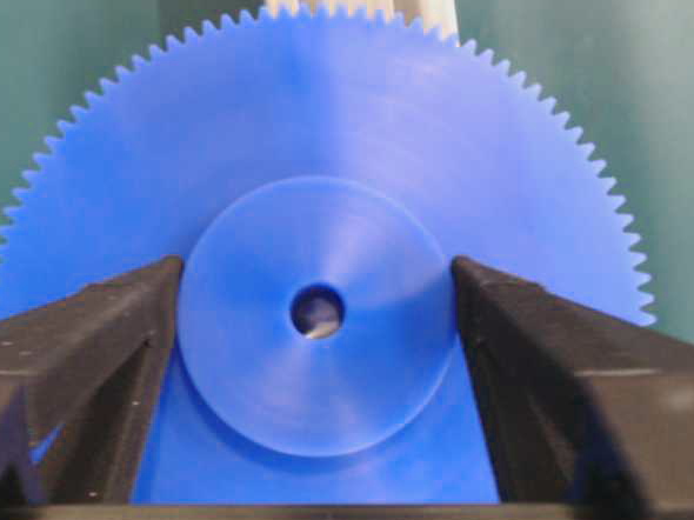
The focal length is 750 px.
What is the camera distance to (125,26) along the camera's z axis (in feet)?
0.662

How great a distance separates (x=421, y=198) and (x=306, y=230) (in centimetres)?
2.6

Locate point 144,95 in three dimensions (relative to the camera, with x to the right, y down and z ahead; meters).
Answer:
(-0.043, -0.035, 0.157)

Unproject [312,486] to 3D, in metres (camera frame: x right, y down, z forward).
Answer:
(-0.007, 0.048, 0.158)

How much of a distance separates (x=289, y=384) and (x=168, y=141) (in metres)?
0.057

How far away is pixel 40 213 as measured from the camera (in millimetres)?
156

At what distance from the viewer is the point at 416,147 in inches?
6.24

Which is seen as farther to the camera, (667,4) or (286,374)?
(667,4)

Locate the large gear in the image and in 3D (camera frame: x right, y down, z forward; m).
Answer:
(324, 101), at (-0.005, -0.034, 0.158)

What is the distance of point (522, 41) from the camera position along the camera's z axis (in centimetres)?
20.7

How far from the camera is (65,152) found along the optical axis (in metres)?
0.156

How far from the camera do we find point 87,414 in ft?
0.406

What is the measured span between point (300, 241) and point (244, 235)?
1.2 cm

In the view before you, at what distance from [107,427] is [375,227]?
0.064m

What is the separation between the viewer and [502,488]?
0.124 m

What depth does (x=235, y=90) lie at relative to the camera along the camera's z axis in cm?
15.7

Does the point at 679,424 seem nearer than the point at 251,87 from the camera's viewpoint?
Yes

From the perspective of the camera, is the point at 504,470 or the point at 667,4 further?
the point at 667,4
